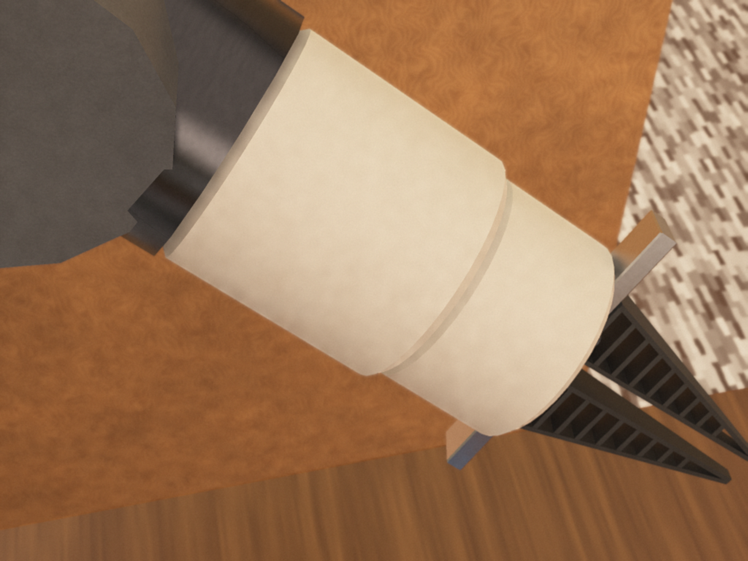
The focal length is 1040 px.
Tell me which of the surface at <375, 515> and the surface at <600, 369> sits nearer to the lens. Use a full sentence.
Answer: The surface at <375, 515> and the surface at <600, 369> differ in depth, and the closer of them is the surface at <600, 369>.
depth from camera for the surface at <301, 427>
Use a full sentence.
Answer: The distance between the lens and the surface at <301, 427> is 101.3 cm.
Would you say the surface at <146, 95> sits under 10 cm away from the camera? (yes/no)
Answer: No.
how far away is the surface at <730, 37> from the camera in this shot
Use a full sentence.
Answer: From the lens, the surface at <730, 37> is about 192.6 cm away.
depth from camera for the surface at <623, 231>
Use a full sentence.
Answer: The surface at <623, 231> is at a depth of 162.6 cm.
how about the surface at <621, 342>, is it farther than 50 cm from the camera
(yes/no)
Answer: No.
Length of the straight line joining the surface at <600, 369> and the surface at <146, 95>? Use a full sentence.
Answer: A straight line from the surface at <600, 369> to the surface at <146, 95> would be 15.2 cm long.
Estimate the distance that separates the surface at <375, 515> and the surface at <730, 37>. Use a full sentence.
Answer: Going straight from the surface at <375, 515> to the surface at <730, 37> covers 172.2 cm.
